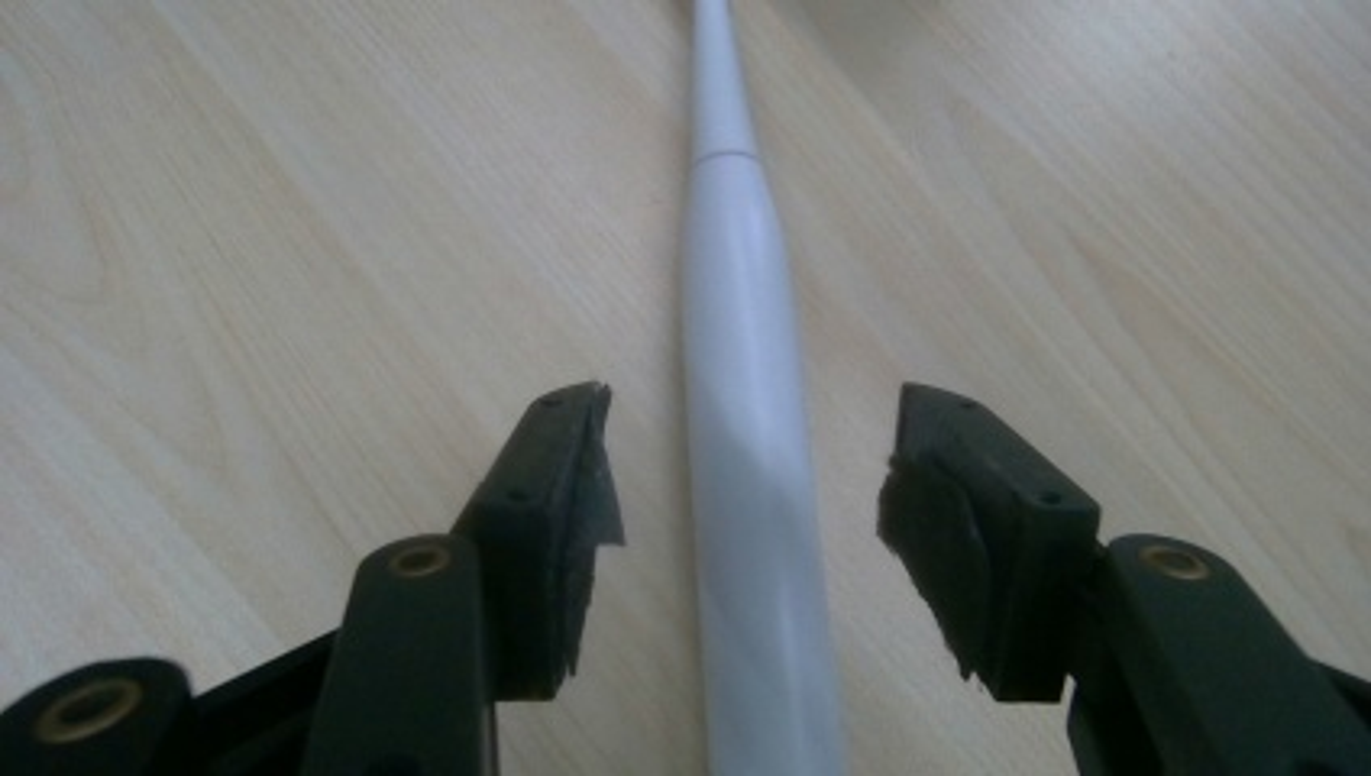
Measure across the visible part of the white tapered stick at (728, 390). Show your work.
Physical size ~ 2.4 cm
Endpoints: (688, 393), (801, 385)
Size in pixels = sqrt((801 - 688)**2 + (393 - 385)**2) = 113 px
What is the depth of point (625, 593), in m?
0.150
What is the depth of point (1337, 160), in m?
0.201
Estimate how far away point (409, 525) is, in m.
0.148
